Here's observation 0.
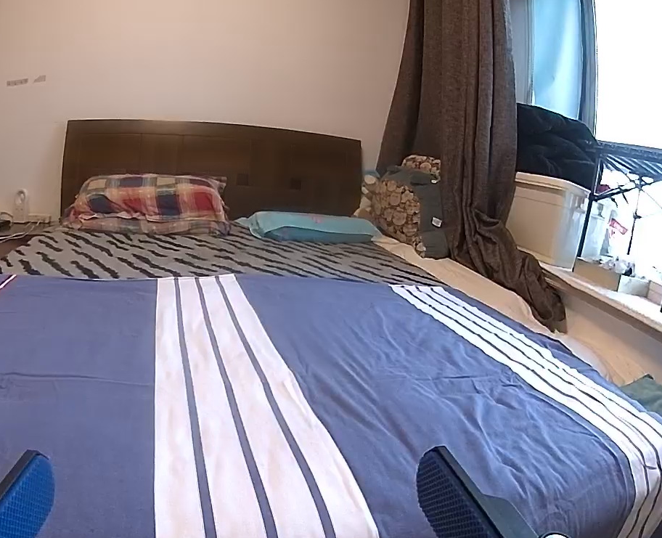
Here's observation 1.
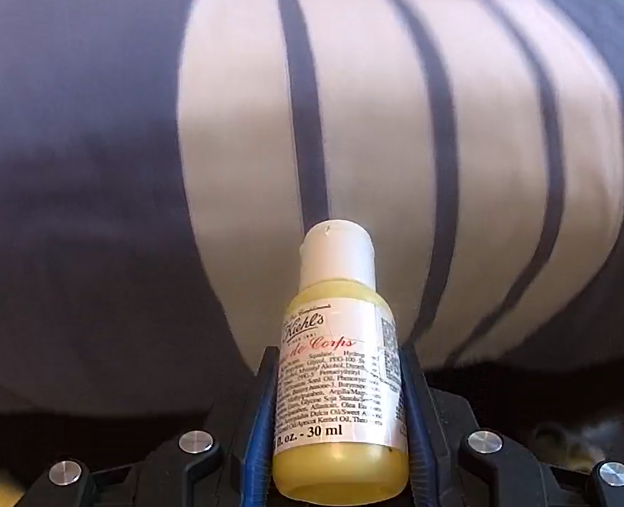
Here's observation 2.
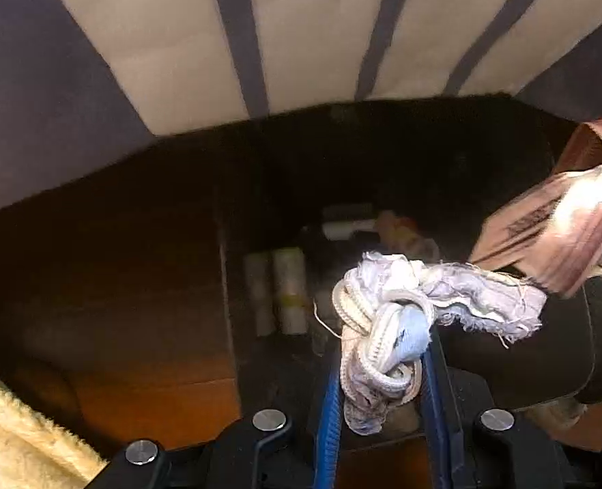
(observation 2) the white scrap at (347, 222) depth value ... 41 cm
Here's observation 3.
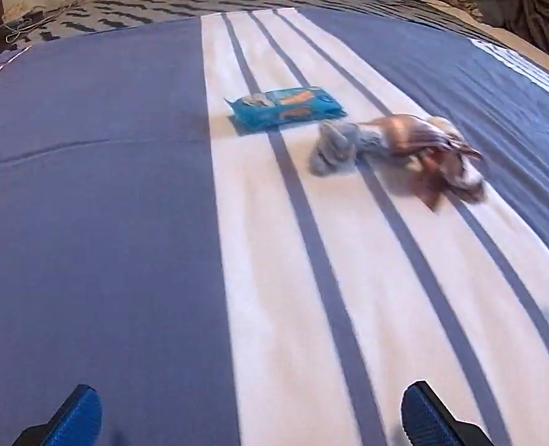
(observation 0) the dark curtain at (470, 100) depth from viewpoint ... 170 cm
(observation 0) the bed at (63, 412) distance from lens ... 44 cm
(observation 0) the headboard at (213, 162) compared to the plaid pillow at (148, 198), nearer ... the plaid pillow
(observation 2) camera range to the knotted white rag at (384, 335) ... 10 cm
